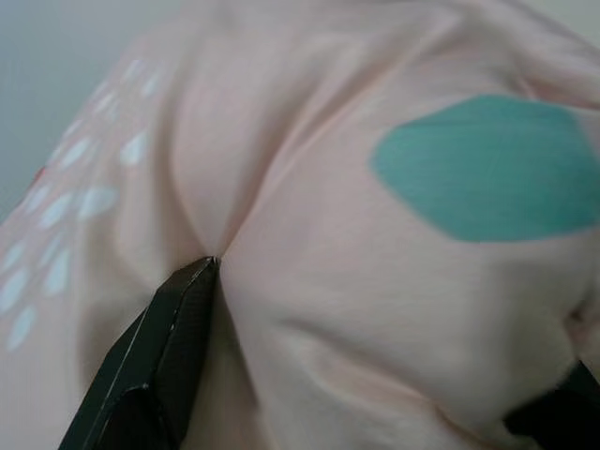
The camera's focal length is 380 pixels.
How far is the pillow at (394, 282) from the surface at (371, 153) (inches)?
1
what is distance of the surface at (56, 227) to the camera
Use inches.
5
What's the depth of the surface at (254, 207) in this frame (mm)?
99
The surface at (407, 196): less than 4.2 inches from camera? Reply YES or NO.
YES
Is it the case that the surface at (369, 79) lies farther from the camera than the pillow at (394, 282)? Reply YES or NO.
YES
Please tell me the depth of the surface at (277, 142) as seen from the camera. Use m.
0.10
